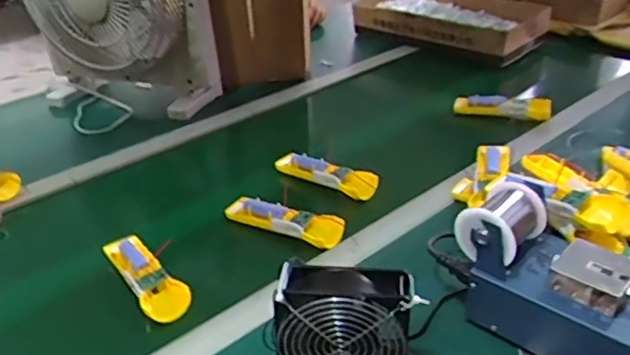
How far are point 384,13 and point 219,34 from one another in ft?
1.26

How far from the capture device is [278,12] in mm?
1156

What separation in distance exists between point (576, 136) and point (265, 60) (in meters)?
0.61

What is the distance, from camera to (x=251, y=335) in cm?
60.3

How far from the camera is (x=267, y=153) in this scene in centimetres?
115.7

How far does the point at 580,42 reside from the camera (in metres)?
1.22

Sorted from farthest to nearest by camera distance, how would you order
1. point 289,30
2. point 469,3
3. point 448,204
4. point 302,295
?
point 469,3 → point 289,30 → point 448,204 → point 302,295

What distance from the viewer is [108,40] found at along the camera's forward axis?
3.611 ft

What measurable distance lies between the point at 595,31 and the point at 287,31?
63.1 centimetres

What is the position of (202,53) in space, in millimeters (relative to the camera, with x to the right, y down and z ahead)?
(-206, -227, 1112)

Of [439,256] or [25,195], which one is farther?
[25,195]

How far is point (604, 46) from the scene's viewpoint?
1.25 metres

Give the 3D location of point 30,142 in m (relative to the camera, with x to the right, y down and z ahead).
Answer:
(-0.581, -0.071, 1.244)

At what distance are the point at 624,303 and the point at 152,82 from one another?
3.040 ft

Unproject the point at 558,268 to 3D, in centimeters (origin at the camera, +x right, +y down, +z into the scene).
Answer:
(22.5, 8.4, 56.4)

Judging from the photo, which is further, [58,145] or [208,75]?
[58,145]

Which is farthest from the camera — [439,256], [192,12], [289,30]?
[289,30]

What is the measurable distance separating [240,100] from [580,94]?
72.6 cm

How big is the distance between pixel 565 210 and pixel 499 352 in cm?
16.9

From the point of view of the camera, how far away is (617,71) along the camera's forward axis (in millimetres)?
1278

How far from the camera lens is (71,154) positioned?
126.3 centimetres

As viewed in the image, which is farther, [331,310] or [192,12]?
[192,12]

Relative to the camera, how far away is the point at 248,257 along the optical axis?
2.864 ft
